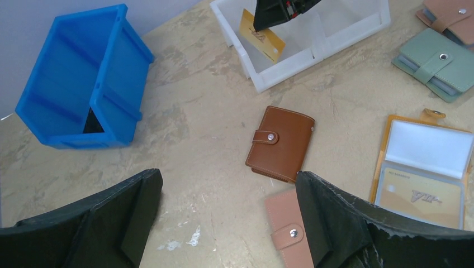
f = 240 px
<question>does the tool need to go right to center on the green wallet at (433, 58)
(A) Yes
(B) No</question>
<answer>A</answer>
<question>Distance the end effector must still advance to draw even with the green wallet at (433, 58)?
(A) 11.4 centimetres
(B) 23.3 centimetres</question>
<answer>B</answer>
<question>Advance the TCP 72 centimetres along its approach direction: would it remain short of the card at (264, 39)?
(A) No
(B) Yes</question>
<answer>A</answer>
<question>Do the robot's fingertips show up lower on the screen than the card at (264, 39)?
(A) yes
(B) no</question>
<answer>A</answer>
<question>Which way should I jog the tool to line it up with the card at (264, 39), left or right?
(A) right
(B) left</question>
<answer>A</answer>
